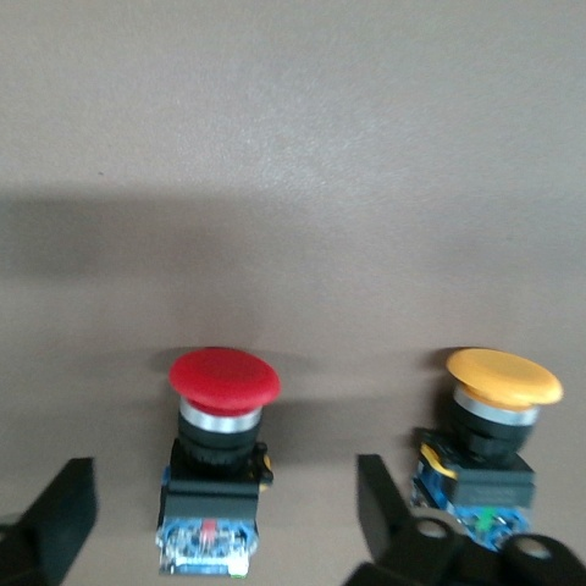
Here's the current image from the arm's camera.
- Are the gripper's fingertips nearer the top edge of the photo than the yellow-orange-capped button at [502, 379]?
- No.
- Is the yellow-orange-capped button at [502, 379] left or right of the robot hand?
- Right.
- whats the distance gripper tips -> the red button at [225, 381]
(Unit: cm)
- Approx. 3 centimeters.
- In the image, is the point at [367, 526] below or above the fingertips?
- Below.
